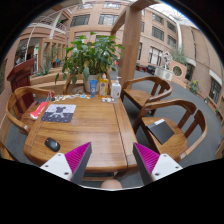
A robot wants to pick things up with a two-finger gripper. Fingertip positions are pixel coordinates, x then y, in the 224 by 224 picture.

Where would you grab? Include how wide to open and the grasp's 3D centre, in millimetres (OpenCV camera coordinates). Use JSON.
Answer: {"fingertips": [[48, 150], [56, 139]], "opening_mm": 78, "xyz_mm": [-304, 169, 342]}

